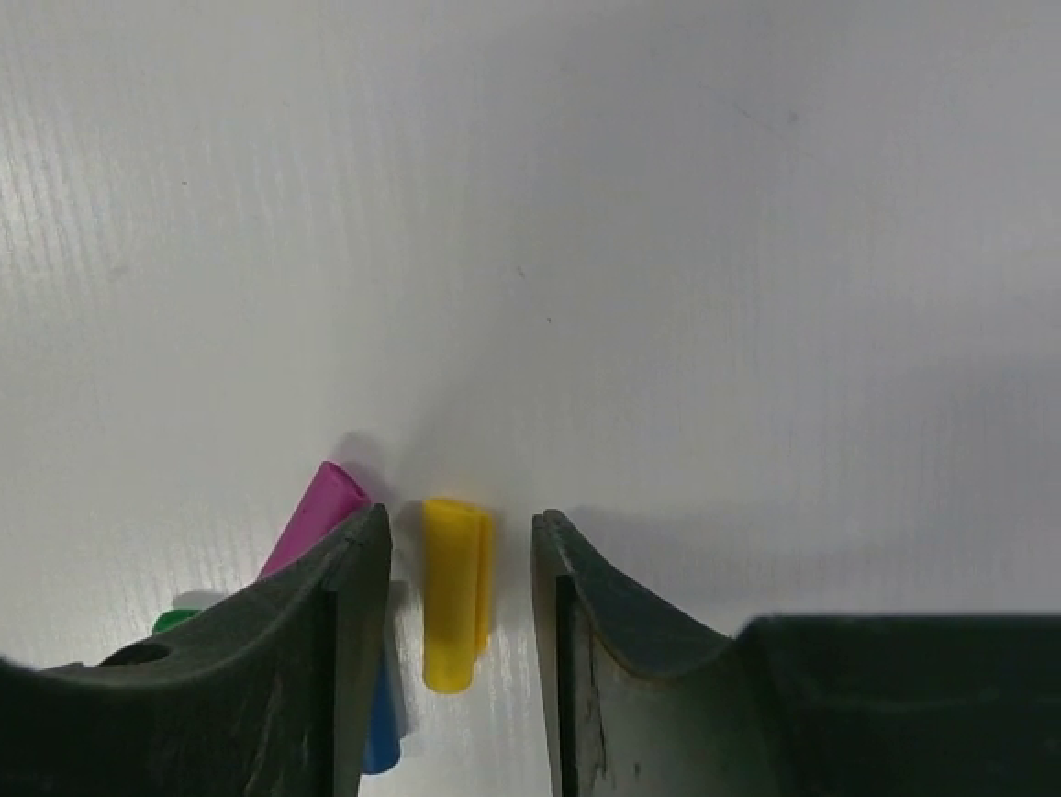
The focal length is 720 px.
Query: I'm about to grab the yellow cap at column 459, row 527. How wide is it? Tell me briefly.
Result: In reality, the yellow cap at column 459, row 527 is 1.4 cm wide.
